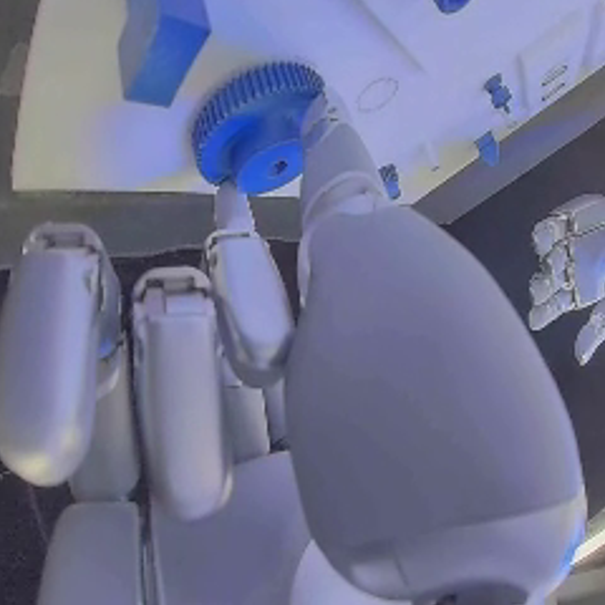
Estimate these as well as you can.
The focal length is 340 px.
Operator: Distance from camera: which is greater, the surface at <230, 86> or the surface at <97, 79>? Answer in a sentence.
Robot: The surface at <230, 86> lies farther out.
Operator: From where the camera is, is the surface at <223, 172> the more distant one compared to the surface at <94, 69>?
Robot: Yes.
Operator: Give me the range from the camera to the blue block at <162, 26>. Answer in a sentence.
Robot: It's about 5.3 centimeters away.
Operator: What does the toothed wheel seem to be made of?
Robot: It seems to be made of plastic.
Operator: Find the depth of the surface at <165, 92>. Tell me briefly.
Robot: 6.8 centimeters from the camera.
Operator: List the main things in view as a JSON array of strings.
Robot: ["robot hand", "blue gear", "blue block", "white board", "second robot hand", "small blue parts"]
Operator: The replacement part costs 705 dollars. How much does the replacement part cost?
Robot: The replacement part costs 705 dollars.
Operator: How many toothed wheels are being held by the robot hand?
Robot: The robot hand is holding one toothed wheel.
